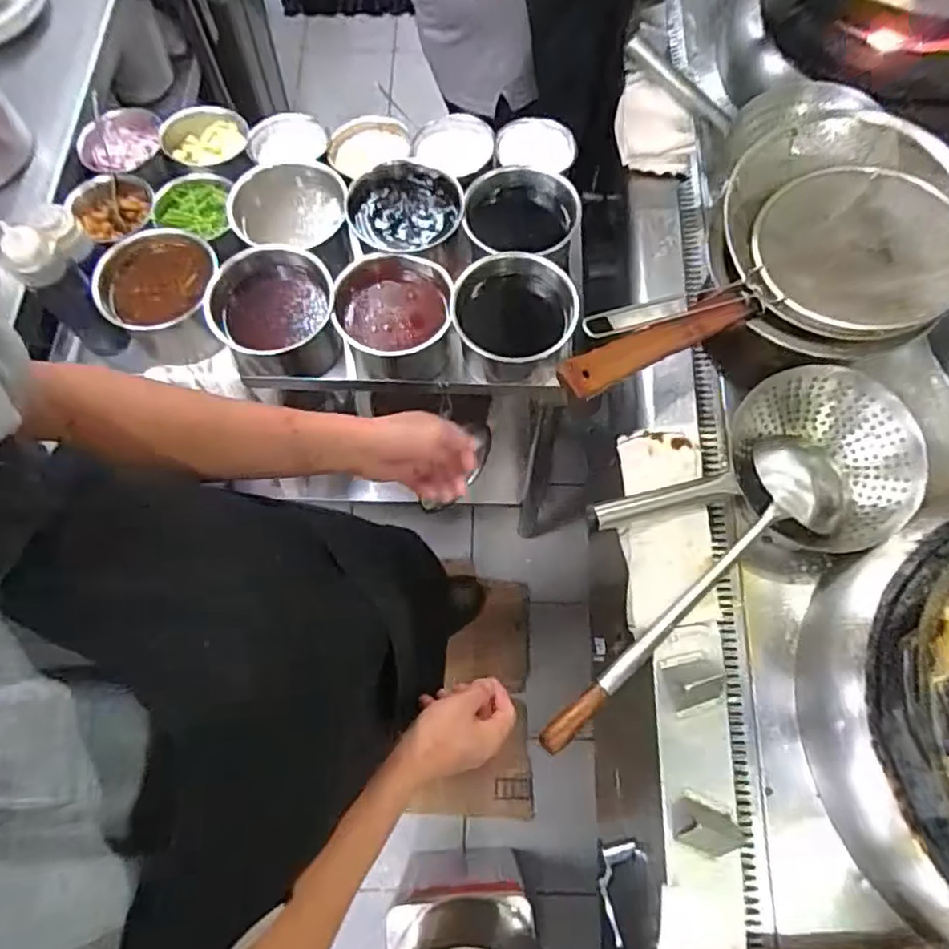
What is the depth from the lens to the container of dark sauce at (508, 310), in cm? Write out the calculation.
Edge pixels: (451, 316), (581, 316)
Physical size across the view ~ 17.5 cm
Size in the image = 581 - 451 = 130 px
Focal length ~ 640 px
Depth = focal length * physical size / size in the image = 640 * 17.5 / 130 = 86.2 cm
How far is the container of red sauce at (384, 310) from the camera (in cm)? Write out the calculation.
Edge pixels: (392, 254), (392, 381)
Physical size across the view ~ 16.8 cm
Size in the image = 381 - 254 = 127 px
Depth = focal length * physical size / size in the image = 640 * 16.8 / 127 = 84.7 cm
